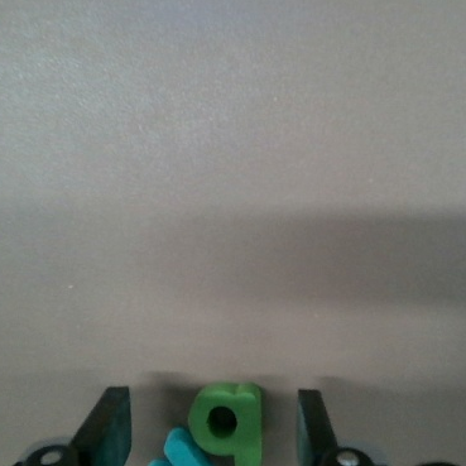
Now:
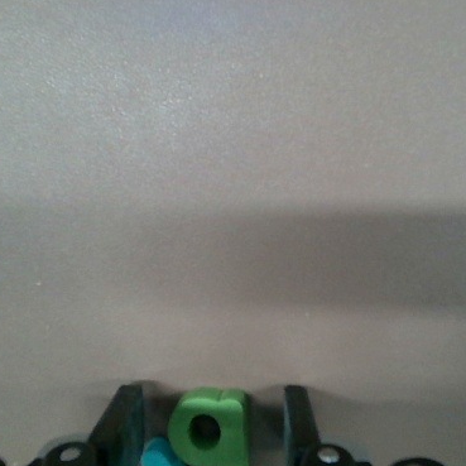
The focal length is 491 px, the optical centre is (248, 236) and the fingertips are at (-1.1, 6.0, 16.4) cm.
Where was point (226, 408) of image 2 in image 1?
[241, 401]
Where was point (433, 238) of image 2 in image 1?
[431, 245]
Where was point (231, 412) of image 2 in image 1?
[246, 404]
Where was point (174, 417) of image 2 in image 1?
[194, 408]
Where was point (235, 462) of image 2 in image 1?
[250, 451]
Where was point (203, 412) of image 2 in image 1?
[221, 404]
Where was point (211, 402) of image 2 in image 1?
[228, 395]
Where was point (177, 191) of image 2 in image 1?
[197, 202]
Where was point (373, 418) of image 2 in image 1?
[377, 411]
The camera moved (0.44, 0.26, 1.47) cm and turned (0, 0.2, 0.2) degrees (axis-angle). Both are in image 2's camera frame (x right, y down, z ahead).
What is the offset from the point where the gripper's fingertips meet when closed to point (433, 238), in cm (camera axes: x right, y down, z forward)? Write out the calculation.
Same point in image 1: (431, 245)
Lens distortion: small
With the camera's turn undone = (431, 245) rotated by (0, -0.2, -0.2) degrees = (429, 244)
Disparity in y = 244 - 238 = 6 px, too small to triangulate
Depth ≈ 14.4 cm
Right of the camera = (x - centre x) * depth / focal length = (433 - 248) * 14.4 / 491 = 5.4 cm
Down from the camera = (y - centre y) * depth / focal length = (238 - 236) * 14.4 / 491 = 0.1 cm
From the fingertips = (right, down, depth) - fingertips = (5.4, 0.1, 14.4) - (-1.1, 6.0, 16.4) = (6.5, -5.9, -2.0) cm
Between the fingers? no
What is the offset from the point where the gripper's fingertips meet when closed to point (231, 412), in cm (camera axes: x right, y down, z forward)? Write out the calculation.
Same point in image 1: (246, 404)
Lens distortion: small
With the camera's turn undone = (246, 404) rotated by (0, -0.2, -0.2) degrees = (245, 404)
Disparity in x = 245 - 231 = 14 px
Pixels from centre = 245 - 248 = -3 px
Depth = (focal length * move right - pixels from centre * move ahead) / disparity = (491 * 0.44 - (-3) * 1.47) / 14 = (216.04 - (-4.41)) / 14 = 220.45 / 14 = 15.7 cm
Right of the camera = (x - centre x) * depth / focal length = (231 - 248) * 15.7 / 491 = -0.5 cm
Down from the camera = (y - centre y) * depth / focal length = (412 - 236) * 15.7 / 491 = 5.6 cm
From the fingertips = (right, down, depth) - fingertips = (-0.5, 5.6, 15.7) - (-1.1, 6.0, 16.4) = (0.6, -0.4, -0.7) cm
Between the fingers? yes
